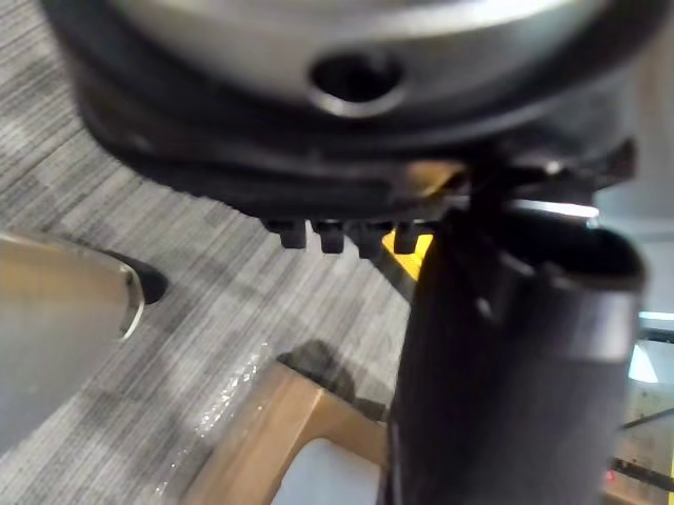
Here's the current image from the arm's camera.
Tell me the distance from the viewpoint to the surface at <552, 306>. 4.3 centimetres
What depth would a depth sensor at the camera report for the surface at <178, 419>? 57.4 centimetres
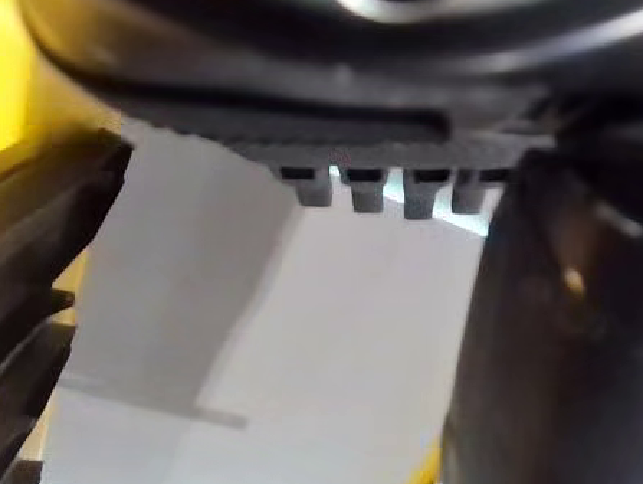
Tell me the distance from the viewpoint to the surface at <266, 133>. 7.0 centimetres
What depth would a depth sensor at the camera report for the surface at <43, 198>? 10.3 centimetres
